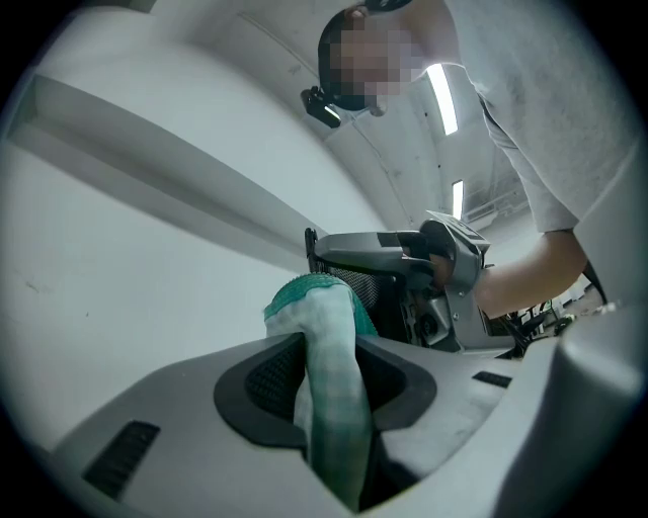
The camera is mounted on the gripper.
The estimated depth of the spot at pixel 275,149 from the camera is 24.4 inches.
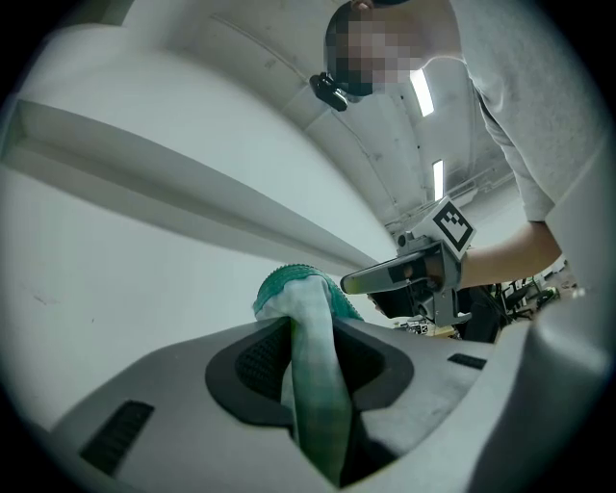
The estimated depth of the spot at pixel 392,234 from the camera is 166.6 inches.
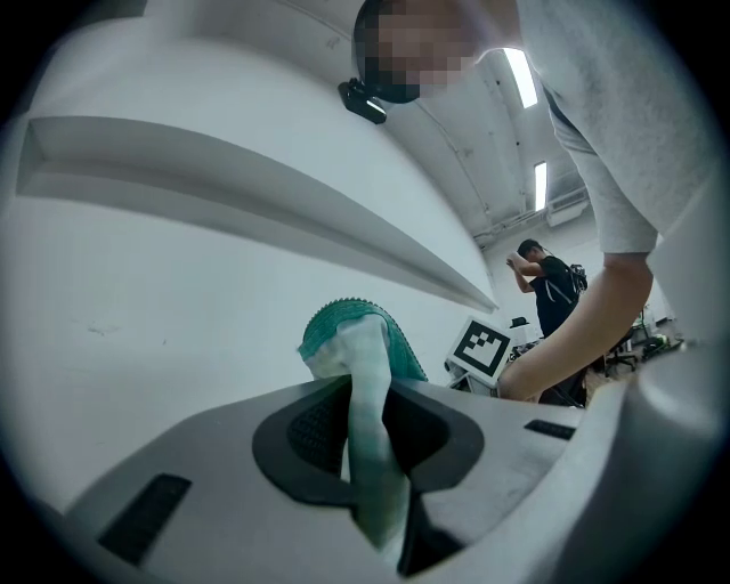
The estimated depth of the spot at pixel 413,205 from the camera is 38.1 inches.
